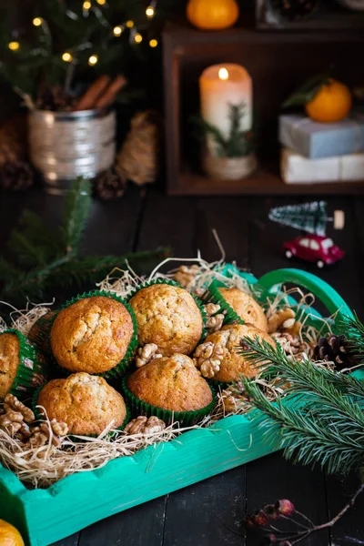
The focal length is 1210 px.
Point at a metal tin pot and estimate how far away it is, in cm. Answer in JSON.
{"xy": [71, 145], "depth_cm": 147.7}
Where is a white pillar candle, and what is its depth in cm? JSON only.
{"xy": [226, 96], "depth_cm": 145.6}
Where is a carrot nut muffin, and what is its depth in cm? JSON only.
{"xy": [83, 403], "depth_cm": 95.5}
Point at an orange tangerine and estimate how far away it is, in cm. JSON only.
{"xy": [330, 103], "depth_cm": 144.8}
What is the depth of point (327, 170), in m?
1.466
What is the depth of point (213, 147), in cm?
149.9
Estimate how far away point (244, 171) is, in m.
1.497
